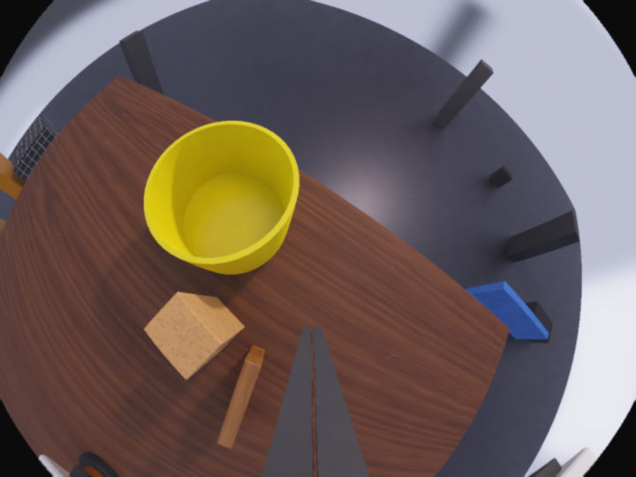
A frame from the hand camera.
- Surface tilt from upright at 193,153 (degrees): 2
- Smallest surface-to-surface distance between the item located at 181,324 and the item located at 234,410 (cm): 2
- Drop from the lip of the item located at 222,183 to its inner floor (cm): 8
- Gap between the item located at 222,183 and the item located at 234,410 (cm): 7
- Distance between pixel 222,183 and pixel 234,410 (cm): 24
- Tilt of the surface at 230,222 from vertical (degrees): 90
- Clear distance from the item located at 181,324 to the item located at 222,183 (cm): 2
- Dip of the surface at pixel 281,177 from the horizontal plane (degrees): 87
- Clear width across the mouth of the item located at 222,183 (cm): 13
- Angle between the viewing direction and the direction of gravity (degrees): 20
